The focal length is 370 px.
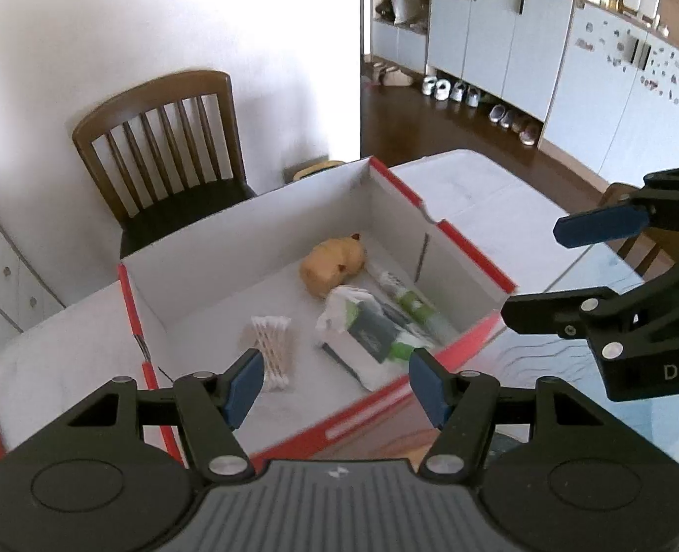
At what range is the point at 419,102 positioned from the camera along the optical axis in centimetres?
225.4

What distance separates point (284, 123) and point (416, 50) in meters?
1.728

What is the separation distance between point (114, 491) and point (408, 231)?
13.84 inches

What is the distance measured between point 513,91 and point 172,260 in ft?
7.196

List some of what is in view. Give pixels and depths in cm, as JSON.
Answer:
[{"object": "wooden chair", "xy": [168, 146], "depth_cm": 92.9}, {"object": "red cardboard box", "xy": [469, 262], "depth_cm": 30.1}, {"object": "tan plush toy", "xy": [333, 267], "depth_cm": 37.1}]

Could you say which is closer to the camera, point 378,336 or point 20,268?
point 378,336

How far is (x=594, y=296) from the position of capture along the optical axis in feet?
0.380

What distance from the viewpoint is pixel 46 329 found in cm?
36.6

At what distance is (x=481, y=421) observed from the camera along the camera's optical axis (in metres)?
0.073

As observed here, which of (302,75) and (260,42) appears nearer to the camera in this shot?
(260,42)

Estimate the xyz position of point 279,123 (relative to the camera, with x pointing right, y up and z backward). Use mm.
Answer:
(-196, 499, -1128)

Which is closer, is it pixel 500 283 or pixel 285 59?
pixel 500 283

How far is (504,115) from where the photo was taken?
2.032 m

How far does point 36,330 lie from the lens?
36.4 centimetres

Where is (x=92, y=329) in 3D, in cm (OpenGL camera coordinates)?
(-29.7, -6.6, -36.9)

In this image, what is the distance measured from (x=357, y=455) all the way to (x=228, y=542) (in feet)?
0.916

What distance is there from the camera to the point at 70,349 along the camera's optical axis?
13.80 inches

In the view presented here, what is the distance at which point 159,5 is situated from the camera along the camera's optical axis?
64.9cm
